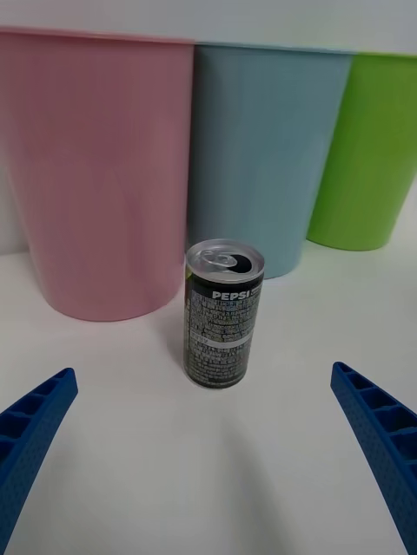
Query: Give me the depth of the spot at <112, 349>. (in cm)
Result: about 29.3 centimetres
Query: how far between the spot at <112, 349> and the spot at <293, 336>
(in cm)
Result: about 16.2 centimetres
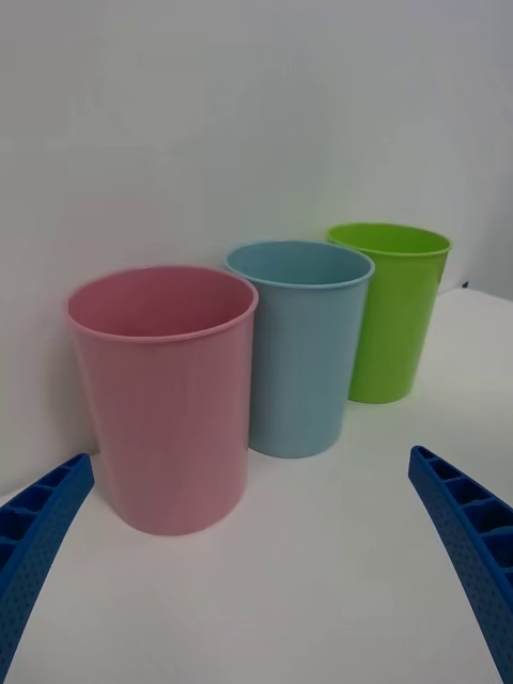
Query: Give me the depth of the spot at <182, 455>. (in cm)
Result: about 36.3 centimetres
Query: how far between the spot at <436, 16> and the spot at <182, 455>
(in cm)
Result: about 67.9 centimetres
